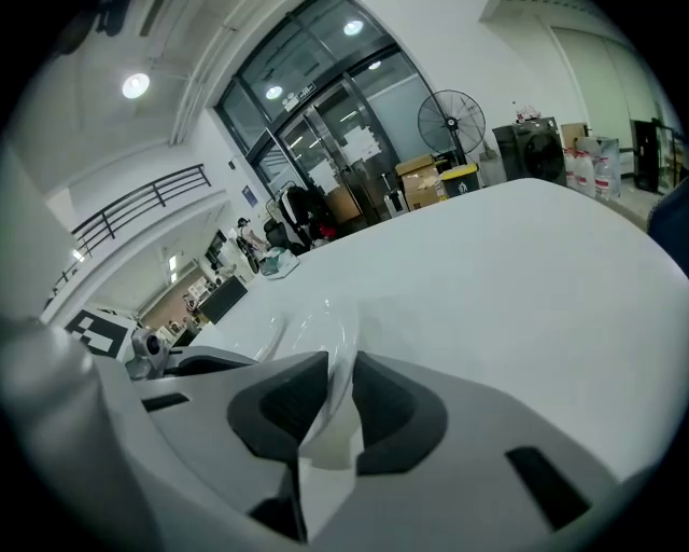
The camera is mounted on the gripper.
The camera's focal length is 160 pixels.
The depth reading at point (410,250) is 24.7 centimeters.
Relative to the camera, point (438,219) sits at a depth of 27.9 centimeters.
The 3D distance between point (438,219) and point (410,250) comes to 10.6 centimeters.
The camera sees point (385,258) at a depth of 27.0 centimeters.
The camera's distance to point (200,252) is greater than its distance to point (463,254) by 454.0 centimeters.
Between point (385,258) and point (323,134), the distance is 307.3 centimeters.
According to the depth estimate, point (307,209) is 270.1 centimeters from the camera.
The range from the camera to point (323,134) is 224.2 centimeters.
